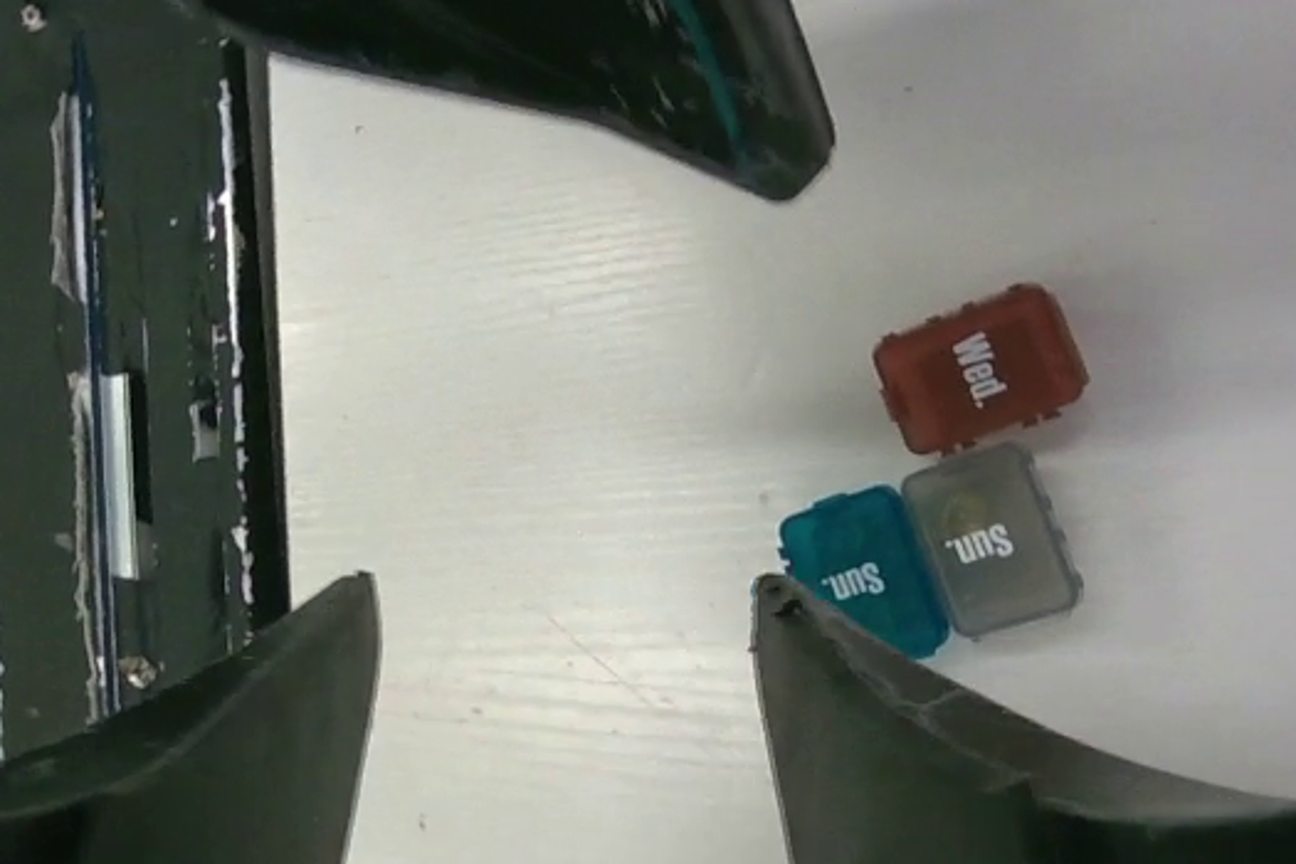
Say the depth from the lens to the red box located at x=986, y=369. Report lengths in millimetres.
207 millimetres
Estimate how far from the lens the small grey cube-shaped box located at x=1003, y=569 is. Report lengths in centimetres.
20.7 centimetres
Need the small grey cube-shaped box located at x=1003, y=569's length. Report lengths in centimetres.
3.8 centimetres
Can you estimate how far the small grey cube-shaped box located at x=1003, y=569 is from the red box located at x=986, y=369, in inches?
1.7 inches
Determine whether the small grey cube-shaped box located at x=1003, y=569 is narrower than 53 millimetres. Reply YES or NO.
YES
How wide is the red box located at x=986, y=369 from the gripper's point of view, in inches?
1.1 inches
